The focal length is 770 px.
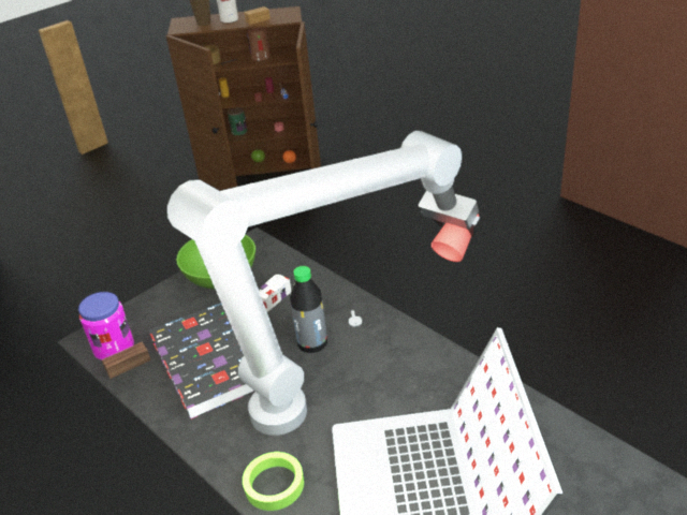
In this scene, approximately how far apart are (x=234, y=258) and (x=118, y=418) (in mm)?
1542

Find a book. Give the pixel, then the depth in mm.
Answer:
[202,359], 1491 mm

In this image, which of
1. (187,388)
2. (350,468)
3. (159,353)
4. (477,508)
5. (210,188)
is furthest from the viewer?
(159,353)

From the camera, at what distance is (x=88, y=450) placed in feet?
7.820

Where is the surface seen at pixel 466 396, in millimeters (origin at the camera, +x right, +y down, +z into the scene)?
(210, 238, 1310)

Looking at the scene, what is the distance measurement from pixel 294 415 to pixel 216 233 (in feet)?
1.416

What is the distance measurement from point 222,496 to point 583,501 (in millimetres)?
580

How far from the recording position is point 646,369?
7.988 ft

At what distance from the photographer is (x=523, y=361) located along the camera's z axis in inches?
98.96

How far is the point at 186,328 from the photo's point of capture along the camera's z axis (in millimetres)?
1566

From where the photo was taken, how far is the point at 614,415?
2300mm

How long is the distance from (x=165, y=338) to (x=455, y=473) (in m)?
0.640

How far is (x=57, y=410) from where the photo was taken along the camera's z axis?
252.6 cm

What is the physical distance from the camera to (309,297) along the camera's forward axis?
56.76 inches

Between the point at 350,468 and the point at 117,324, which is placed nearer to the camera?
the point at 350,468

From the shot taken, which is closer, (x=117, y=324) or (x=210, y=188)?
(x=210, y=188)

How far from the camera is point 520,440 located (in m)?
1.112

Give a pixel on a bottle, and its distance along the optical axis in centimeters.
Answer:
[307,312], 145.5 centimeters

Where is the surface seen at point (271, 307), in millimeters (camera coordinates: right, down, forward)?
(-151, 105, 1631)

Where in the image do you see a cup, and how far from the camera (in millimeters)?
(452, 241), 1542 millimeters
